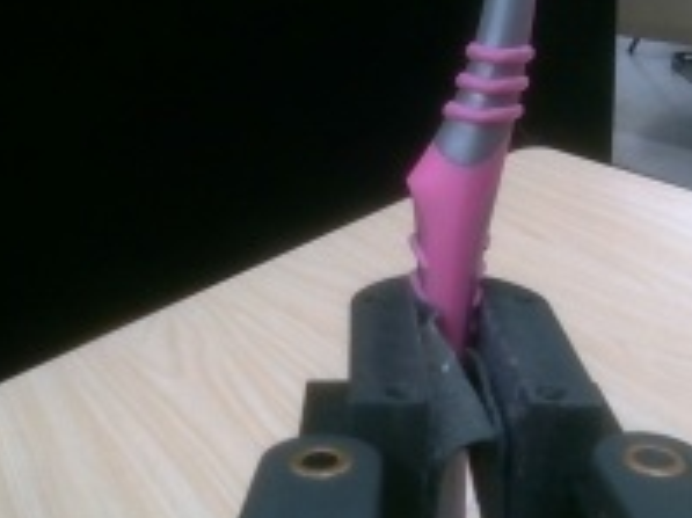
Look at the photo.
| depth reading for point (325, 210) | 70 centimetres |
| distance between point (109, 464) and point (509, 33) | 35 centimetres |
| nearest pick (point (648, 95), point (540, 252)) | point (540, 252) |
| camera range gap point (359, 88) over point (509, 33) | 60 centimetres |
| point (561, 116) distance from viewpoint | 117 centimetres |
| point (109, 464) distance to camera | 38 centimetres |
